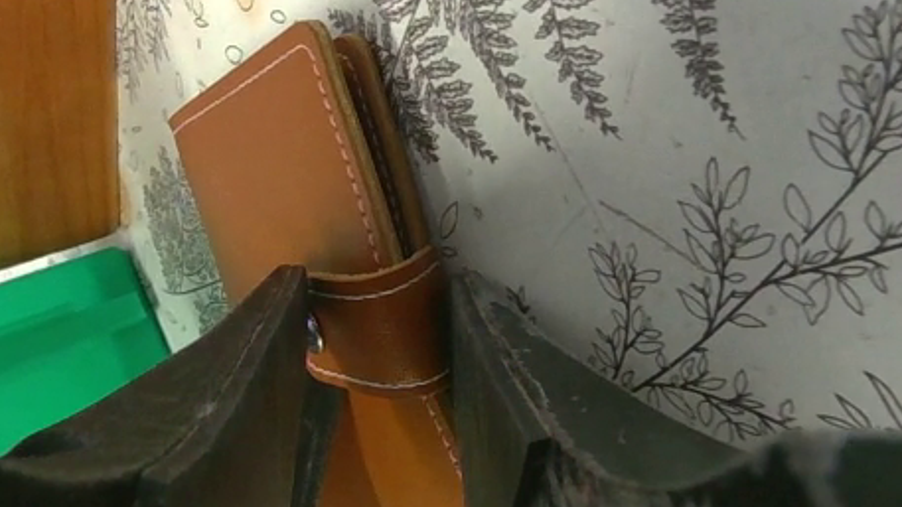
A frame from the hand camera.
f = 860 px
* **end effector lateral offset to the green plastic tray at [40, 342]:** Left: 114 mm.
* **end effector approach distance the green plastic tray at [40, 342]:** 60 mm.
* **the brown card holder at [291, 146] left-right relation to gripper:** Left.
